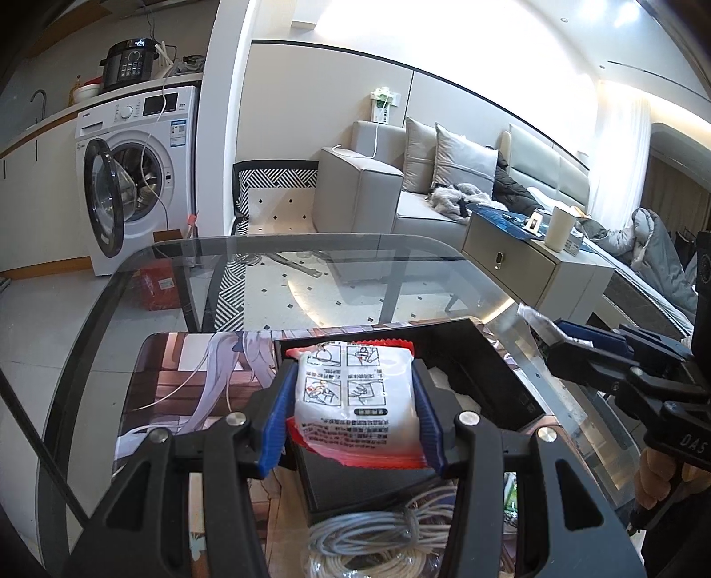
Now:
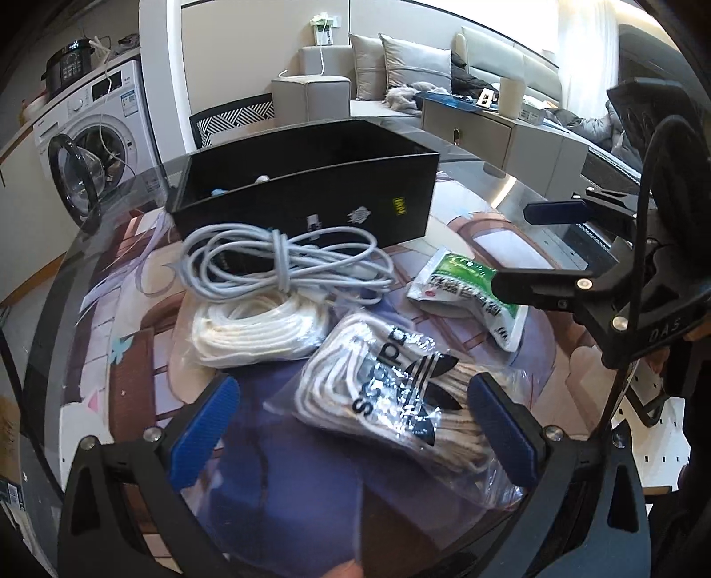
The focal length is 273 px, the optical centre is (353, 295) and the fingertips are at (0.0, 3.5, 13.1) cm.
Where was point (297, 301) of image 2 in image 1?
[408, 551]
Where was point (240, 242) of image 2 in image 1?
[375, 528]
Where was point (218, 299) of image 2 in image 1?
[338, 555]
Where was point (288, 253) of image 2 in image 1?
[419, 531]
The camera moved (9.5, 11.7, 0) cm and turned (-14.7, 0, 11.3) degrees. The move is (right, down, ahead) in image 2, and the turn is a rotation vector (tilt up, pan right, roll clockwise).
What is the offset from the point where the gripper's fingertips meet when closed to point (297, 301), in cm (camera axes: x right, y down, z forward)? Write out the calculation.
Match in image 1: (408, 551)
Lens distortion: too large to triangulate
Depth by eye ≈ 14.9 cm
Right of the camera = (x - centre x) × depth / focal length = (297 - 353) × 14.9 / 273 = -3.1 cm
Down from the camera = (y - centre y) × depth / focal length = (301 - 295) × 14.9 / 273 = 0.3 cm
Offset = (right, down, depth) - fingertips = (-3.1, 0.3, 14.9) - (0.0, 3.5, 13.1) = (-3.1, -3.2, 1.8) cm
Is that point where the fingertips would close? no
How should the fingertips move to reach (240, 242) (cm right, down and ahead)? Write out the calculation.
Match in image 1: (375, 528)
Lens distortion: too large to triangulate
Depth by eye ≈ 13.4 cm
Right of the camera ≈ -6.0 cm
Down from the camera ≈ -2.8 cm
Offset = (right, down, depth) - fingertips = (-6.0, -2.8, 13.4) - (0.0, 3.5, 13.1) = (-6.0, -6.3, 0.3) cm
Is that point where the fingertips would close? no
